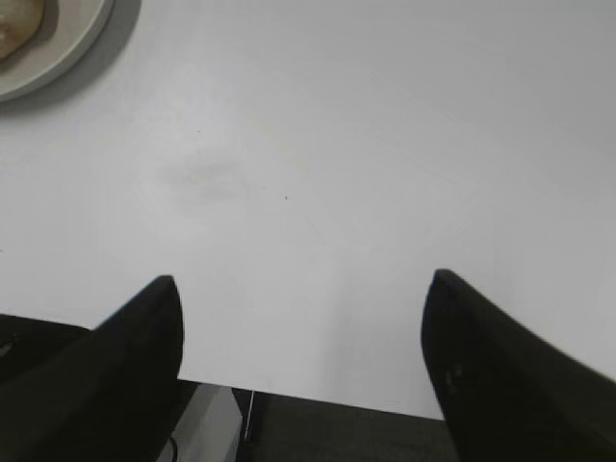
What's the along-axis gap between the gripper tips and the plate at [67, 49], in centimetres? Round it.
22
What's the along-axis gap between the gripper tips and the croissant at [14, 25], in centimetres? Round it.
24
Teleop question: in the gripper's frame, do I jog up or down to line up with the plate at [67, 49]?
up
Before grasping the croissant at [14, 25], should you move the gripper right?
no
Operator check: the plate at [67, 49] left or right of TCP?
left
